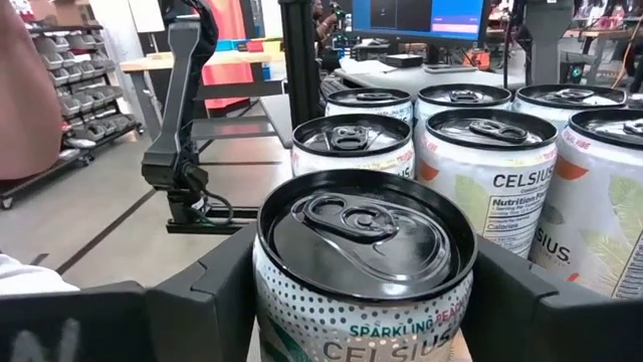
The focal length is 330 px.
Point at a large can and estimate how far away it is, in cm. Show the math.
Location: (487, 149)
Edges: (418, 154), (545, 191)
Size in pixels = sqrt((545 - 418)^2 + (191 - 154)^2) = 132 px
Actual size ≈ 5.3 cm
Depth = focal length * actual size / size in pixels = 330 * 5.3 / 132 = 13.2 cm
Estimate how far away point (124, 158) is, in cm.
328.5
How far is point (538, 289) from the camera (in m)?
0.06
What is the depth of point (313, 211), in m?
0.09
